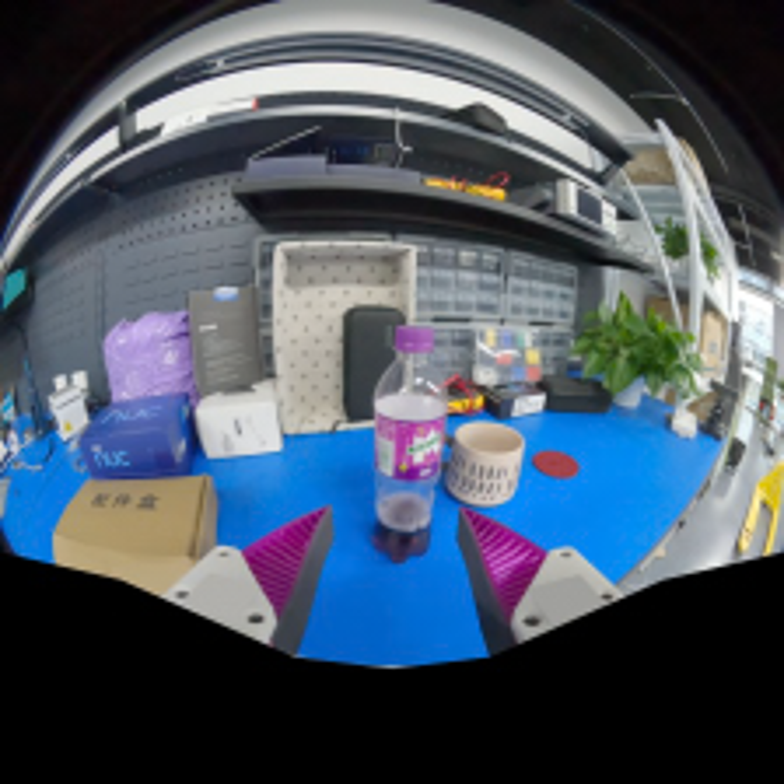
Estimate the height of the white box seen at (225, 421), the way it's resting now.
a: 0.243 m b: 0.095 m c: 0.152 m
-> b: 0.095 m
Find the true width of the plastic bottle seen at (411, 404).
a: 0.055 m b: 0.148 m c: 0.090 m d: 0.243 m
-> a: 0.055 m
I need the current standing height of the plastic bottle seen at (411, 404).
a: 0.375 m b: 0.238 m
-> b: 0.238 m
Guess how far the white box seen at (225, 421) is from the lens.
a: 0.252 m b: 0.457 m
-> b: 0.457 m
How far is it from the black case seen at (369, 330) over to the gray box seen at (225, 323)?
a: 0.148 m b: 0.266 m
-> b: 0.266 m
